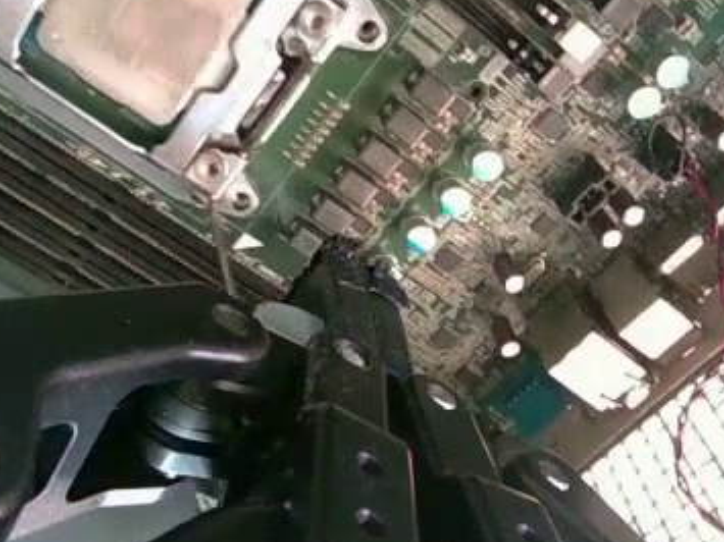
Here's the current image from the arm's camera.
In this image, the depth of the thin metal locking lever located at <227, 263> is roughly 23.1 centimeters.
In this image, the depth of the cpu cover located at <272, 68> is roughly 20.3 centimeters.
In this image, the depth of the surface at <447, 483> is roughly 10.0 centimeters.
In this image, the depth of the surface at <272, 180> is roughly 22.2 centimeters.
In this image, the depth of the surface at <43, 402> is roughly 7.9 centimeters.
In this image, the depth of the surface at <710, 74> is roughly 21.8 centimeters.
